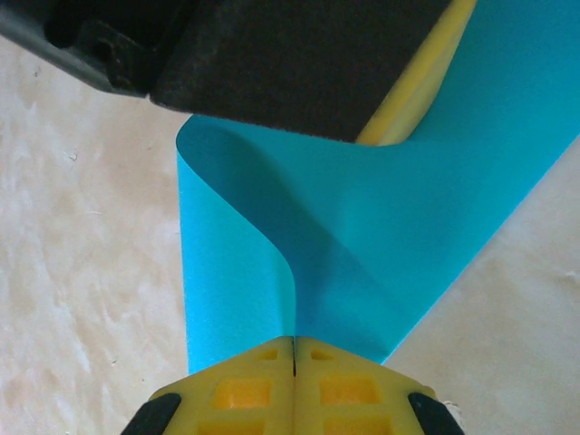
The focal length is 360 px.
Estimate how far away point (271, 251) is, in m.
0.105
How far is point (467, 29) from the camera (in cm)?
9.4
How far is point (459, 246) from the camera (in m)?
0.090
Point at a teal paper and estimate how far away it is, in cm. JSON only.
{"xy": [333, 242], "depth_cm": 10.1}
